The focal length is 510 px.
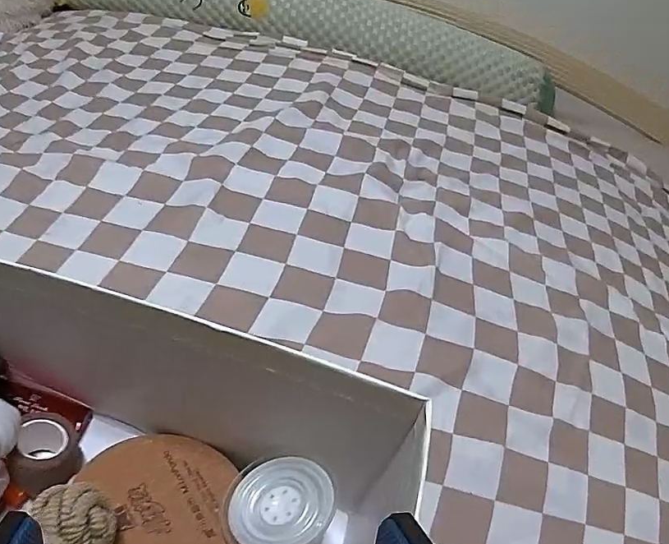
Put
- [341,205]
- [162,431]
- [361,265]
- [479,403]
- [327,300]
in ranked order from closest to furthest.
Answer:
1. [162,431]
2. [479,403]
3. [327,300]
4. [361,265]
5. [341,205]

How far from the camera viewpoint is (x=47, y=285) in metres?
0.20

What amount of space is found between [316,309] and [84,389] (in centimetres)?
17.2

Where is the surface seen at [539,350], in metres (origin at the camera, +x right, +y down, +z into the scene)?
(0.171, 0.055, 0.391)

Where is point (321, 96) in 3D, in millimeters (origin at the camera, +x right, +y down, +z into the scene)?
(-7, -230, 639)

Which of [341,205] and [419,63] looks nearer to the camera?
[341,205]

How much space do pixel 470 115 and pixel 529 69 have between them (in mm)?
224

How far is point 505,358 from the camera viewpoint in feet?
1.23

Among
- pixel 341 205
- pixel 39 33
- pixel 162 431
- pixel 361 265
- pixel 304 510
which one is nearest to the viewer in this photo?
pixel 304 510

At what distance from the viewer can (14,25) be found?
2.267 ft

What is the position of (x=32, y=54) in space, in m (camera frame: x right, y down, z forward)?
(-0.423, -0.360, 0.625)

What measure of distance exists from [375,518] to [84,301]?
161 mm

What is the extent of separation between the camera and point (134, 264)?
1.192 ft

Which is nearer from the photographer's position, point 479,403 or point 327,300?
point 479,403

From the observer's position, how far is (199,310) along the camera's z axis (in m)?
0.34

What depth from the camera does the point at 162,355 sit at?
0.21 m

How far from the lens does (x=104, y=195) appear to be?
41.6 centimetres

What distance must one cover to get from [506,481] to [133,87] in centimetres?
60.3

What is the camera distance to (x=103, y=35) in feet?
2.30

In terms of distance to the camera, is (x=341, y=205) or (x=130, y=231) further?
(x=341, y=205)

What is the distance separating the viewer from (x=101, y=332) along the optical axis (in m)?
0.21

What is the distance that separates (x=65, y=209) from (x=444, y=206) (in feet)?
1.18

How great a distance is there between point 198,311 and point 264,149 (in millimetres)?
229
